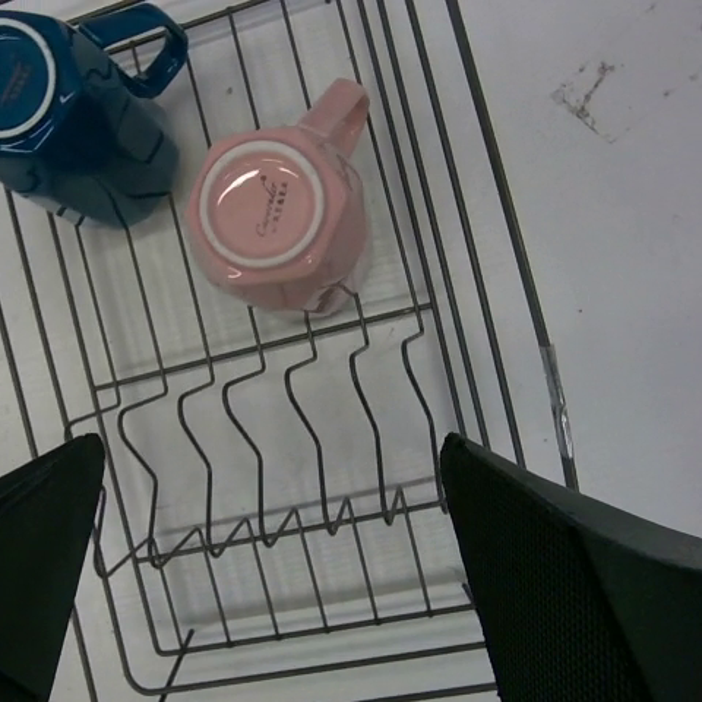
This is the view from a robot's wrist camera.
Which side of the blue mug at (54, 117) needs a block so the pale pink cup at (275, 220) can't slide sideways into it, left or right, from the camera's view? right
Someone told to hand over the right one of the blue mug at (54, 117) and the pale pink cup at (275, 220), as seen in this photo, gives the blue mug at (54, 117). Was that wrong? yes
